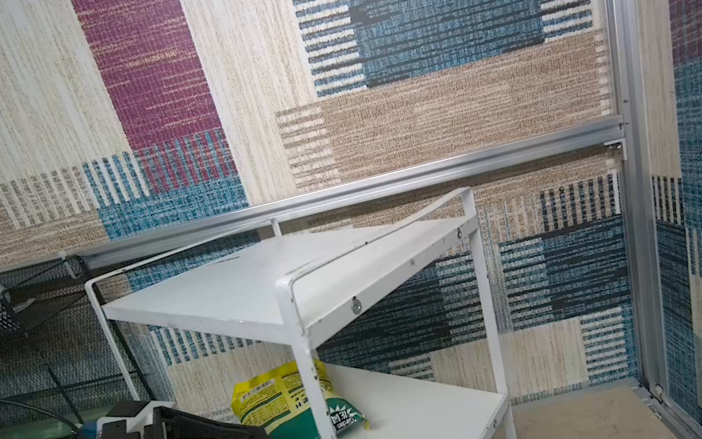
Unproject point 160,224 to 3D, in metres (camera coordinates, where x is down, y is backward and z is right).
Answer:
(0.010, -0.649, -0.276)

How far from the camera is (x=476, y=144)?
56.7 centimetres

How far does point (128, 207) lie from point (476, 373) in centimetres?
61.1

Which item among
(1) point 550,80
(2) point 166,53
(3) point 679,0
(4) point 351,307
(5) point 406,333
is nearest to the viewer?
(4) point 351,307

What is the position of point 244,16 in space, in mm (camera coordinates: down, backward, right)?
(-249, -574, -133)

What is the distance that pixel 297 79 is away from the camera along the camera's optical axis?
22.92 inches

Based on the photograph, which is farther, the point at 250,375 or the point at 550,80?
the point at 250,375

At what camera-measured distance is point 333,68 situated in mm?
573

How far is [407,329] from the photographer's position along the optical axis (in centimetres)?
67.3

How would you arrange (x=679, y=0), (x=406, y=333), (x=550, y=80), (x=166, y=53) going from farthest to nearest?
1. (x=406, y=333)
2. (x=166, y=53)
3. (x=550, y=80)
4. (x=679, y=0)

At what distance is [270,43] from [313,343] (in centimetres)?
47.3

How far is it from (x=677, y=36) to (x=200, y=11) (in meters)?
0.596

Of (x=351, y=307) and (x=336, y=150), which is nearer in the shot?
(x=351, y=307)

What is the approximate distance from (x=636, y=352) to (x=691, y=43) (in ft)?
1.469

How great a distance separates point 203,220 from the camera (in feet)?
2.045

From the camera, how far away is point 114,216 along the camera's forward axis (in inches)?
25.75

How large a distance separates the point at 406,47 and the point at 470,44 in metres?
0.090

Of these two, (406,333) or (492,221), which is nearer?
(492,221)

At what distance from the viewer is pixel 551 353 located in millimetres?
597

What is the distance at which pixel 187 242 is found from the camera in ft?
2.064

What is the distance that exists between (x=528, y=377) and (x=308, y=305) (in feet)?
1.752

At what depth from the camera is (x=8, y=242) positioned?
680mm

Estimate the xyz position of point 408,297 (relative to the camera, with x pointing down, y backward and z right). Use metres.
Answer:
(0.126, -0.661, 0.104)
